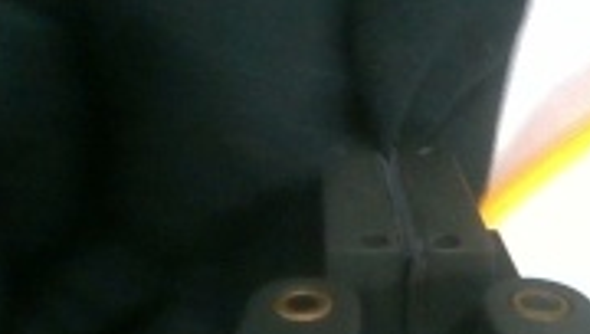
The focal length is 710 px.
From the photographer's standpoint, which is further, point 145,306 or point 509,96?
point 509,96

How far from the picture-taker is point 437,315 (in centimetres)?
7.5

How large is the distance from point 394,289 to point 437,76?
0.04 metres

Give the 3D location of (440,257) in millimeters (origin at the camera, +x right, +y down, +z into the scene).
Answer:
(15, 9, 74)

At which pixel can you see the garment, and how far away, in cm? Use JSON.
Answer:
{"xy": [24, 83], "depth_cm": 9.3}

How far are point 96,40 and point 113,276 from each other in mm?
32

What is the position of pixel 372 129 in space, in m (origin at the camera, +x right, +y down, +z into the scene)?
(0.011, -0.005, 0.101)

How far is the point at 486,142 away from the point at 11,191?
6.9cm

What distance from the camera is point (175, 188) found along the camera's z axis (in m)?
0.10

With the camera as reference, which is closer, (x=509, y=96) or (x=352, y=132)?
(x=352, y=132)

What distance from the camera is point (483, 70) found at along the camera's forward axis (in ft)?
0.34

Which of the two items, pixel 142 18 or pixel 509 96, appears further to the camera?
pixel 509 96

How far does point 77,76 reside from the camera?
97 mm

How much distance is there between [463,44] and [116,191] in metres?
0.05

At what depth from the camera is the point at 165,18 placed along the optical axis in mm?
91

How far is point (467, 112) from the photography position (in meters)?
0.11

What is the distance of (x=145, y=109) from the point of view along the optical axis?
0.10 m

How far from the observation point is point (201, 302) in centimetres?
10.1
